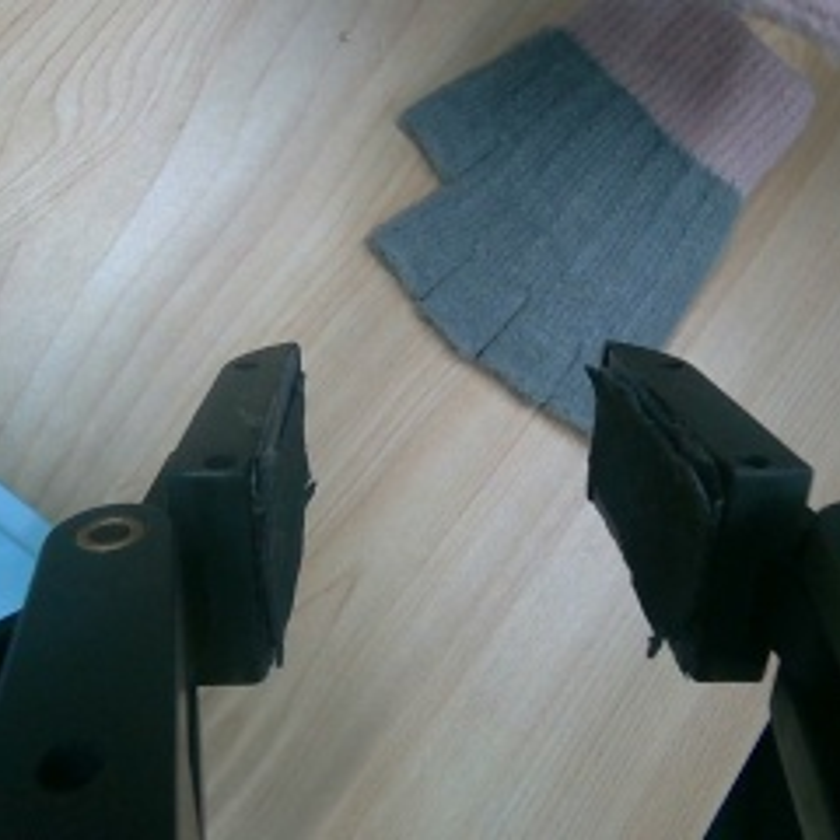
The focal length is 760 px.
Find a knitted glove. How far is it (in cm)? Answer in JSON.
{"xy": [603, 145], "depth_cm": 25.3}
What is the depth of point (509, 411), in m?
0.232
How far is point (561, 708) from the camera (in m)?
0.217
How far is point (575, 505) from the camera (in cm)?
22.9
